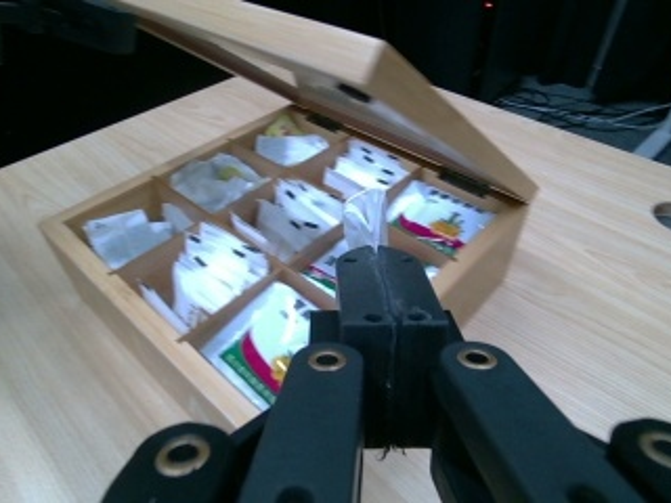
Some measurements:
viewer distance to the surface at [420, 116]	168 mm
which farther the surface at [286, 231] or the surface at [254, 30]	the surface at [286, 231]
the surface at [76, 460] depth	256 mm
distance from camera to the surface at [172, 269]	269 mm
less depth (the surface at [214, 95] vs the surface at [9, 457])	the surface at [9, 457]
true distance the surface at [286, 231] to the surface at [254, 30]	154 mm
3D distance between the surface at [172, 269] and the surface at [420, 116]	173 mm
